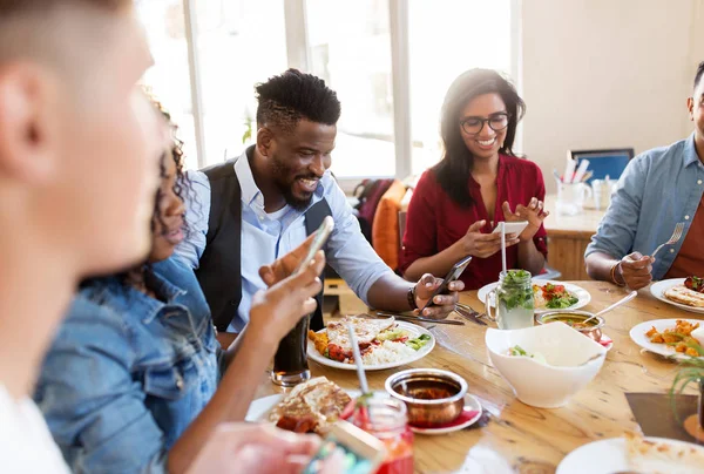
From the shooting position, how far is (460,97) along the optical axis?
234 centimetres

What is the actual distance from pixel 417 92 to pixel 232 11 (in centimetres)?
165

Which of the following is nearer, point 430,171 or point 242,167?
point 242,167

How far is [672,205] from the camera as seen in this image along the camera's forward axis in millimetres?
2150

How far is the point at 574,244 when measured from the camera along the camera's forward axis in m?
2.90

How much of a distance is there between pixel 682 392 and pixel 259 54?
4.13 metres

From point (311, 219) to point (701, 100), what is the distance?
4.88 ft

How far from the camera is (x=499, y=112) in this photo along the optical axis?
2.29m

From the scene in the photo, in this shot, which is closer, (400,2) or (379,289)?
(379,289)

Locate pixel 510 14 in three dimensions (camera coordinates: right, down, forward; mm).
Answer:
(1089, -1523, 3846)

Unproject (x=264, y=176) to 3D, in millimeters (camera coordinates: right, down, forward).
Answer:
(-288, -199, 1849)

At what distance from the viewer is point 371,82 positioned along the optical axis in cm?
434

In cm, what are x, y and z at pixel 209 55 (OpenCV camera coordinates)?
(-120, -152, 471)

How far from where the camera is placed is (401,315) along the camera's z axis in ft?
5.58

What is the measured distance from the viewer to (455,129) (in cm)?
237

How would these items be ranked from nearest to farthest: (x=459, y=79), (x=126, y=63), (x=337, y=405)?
(x=126, y=63)
(x=337, y=405)
(x=459, y=79)

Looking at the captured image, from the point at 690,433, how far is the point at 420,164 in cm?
355

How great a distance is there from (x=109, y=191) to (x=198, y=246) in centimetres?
132

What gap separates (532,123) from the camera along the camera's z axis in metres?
3.75

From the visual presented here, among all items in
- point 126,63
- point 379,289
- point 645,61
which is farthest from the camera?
point 645,61

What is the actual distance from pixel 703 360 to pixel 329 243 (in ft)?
3.95

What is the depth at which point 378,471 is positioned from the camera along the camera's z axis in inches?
32.2

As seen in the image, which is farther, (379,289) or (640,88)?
(640,88)
